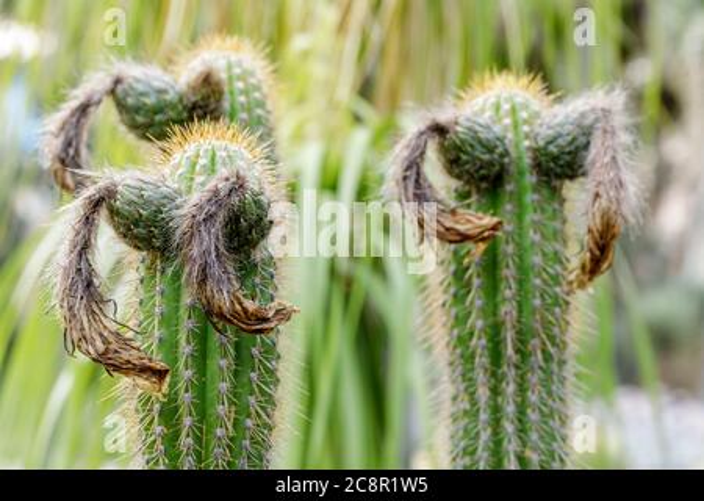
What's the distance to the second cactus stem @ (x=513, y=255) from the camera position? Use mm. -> Around 873 mm.
